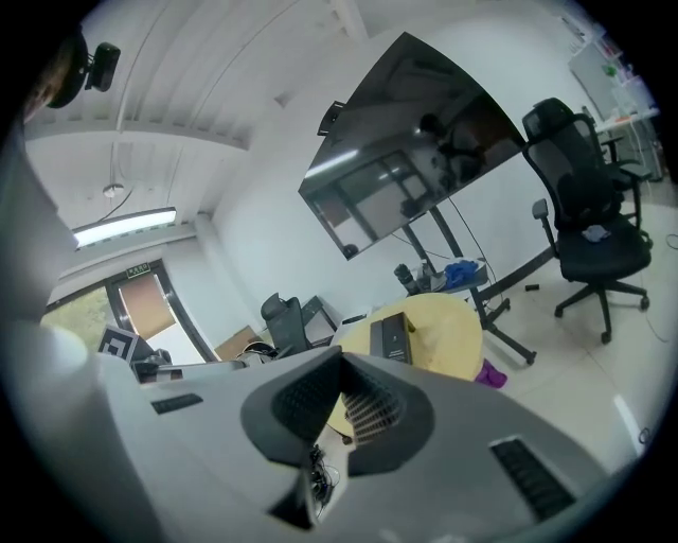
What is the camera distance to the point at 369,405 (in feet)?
0.237

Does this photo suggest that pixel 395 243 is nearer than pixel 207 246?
Yes

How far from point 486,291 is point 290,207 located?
6.265 ft

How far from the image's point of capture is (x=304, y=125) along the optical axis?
1.153 meters

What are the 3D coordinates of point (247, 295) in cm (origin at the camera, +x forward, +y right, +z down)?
(207.3, -133.8, 36.0)

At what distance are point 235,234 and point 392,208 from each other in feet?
6.645

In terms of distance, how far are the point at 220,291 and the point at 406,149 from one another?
2.697 m

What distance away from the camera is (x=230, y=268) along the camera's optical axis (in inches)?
80.38

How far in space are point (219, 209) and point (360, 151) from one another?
2.227 m

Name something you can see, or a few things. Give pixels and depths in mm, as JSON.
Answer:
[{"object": "telephone", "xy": [394, 335], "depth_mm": 395}]

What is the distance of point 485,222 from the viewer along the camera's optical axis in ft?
3.064

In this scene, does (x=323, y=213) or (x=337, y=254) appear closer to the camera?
(x=323, y=213)

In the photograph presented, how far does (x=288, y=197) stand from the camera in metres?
1.445

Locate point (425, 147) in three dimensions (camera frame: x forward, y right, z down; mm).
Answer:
(516, 348, -504)

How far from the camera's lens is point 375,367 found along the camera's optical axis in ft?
0.259

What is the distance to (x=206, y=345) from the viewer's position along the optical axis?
5.656ft

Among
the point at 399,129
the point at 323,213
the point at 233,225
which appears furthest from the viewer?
the point at 233,225

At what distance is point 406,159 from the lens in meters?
0.594
